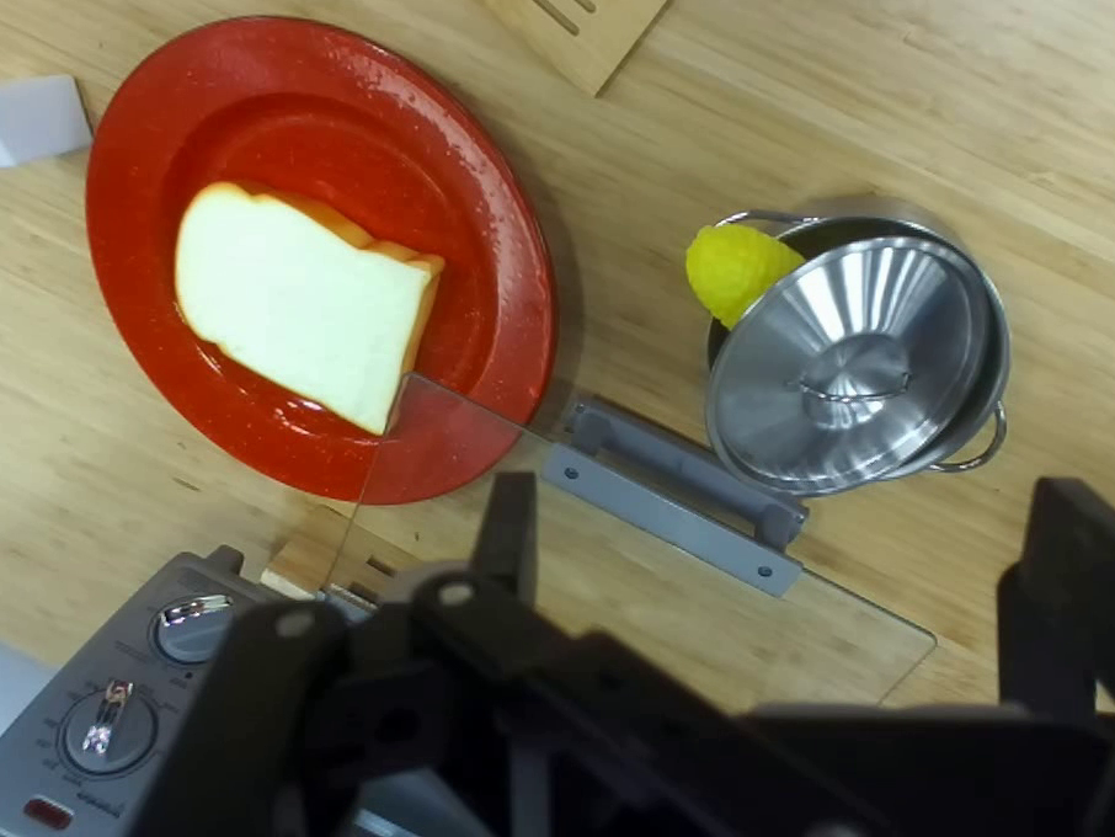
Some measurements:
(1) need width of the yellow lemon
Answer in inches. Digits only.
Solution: 1.3
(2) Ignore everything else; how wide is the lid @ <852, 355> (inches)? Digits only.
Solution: 4.8
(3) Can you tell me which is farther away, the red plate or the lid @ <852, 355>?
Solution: red plate
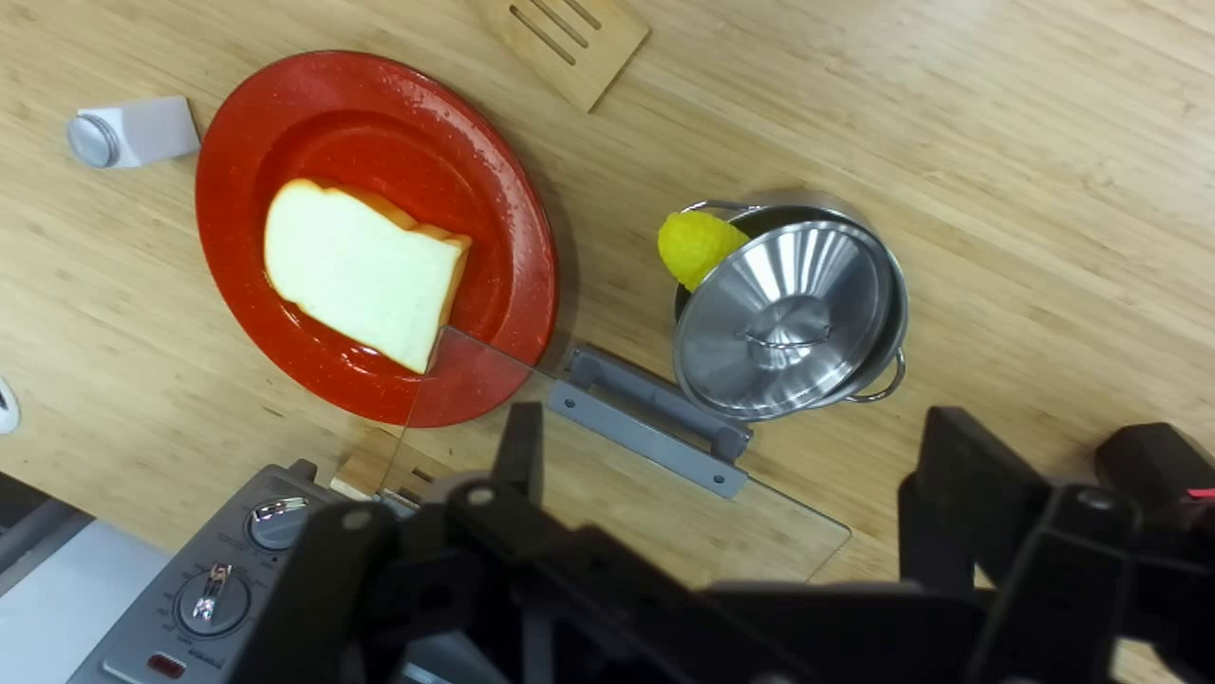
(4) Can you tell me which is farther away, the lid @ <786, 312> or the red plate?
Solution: red plate
